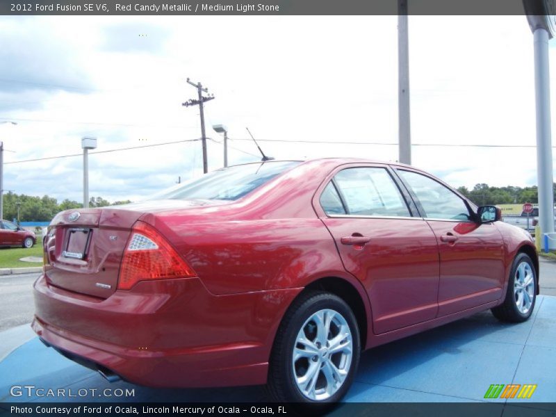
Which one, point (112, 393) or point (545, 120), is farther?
point (545, 120)

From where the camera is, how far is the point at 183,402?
3.02 meters

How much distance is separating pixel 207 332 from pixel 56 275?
1140 mm

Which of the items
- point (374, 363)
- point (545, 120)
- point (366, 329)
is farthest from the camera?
point (545, 120)

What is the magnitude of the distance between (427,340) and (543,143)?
14.4m

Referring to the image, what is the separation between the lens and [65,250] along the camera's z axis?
9.32 feet

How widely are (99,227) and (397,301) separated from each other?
79.3 inches

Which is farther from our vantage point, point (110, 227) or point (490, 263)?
point (490, 263)

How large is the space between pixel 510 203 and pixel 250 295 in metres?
49.8

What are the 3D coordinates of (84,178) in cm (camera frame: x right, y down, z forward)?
(-700, -109, 1706)

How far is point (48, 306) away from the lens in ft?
9.20

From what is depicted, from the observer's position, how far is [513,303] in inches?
185

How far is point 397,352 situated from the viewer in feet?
13.1

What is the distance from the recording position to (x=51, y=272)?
2936mm

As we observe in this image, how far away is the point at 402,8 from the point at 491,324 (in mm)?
6597

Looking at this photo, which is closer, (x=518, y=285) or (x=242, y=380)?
(x=242, y=380)

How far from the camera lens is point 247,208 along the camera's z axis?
2.67 meters

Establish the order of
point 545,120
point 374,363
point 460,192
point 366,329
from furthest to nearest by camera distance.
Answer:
point 545,120
point 460,192
point 374,363
point 366,329

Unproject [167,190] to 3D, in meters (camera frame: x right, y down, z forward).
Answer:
(-0.87, -0.14, 3.70)

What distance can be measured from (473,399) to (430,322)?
72 cm

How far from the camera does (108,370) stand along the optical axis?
234 cm

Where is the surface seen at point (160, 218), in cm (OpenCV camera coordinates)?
(-60, 5, 239)

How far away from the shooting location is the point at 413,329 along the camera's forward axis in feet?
11.4
